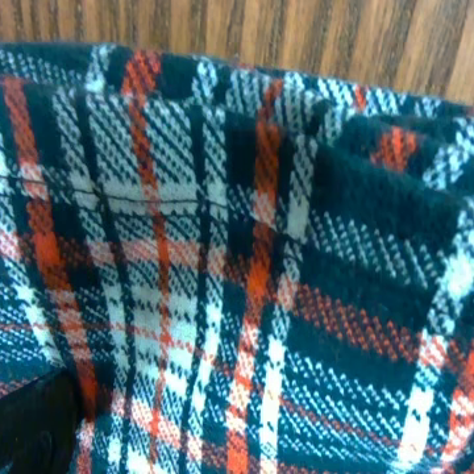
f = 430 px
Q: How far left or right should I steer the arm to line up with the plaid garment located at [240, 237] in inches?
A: 0.3 left
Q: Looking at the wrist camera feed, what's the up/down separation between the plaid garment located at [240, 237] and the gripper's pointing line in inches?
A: 1.7 up
